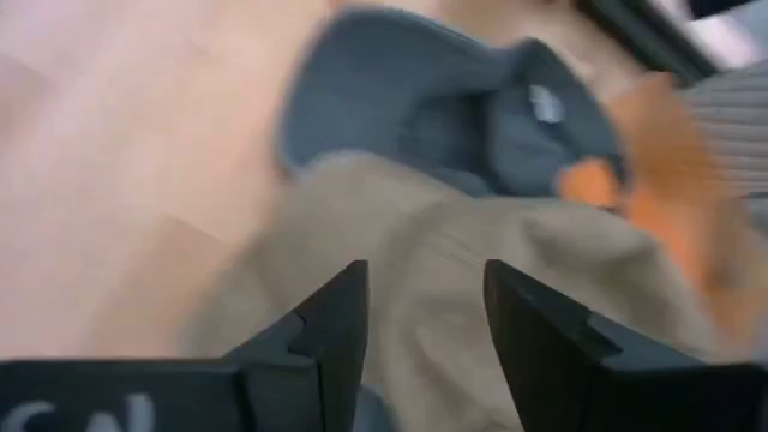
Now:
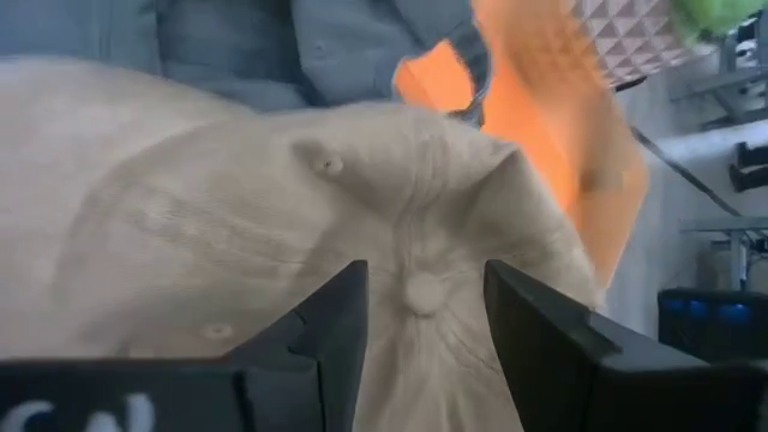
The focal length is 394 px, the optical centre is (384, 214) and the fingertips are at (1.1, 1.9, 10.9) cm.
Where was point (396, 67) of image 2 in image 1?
[557, 171]
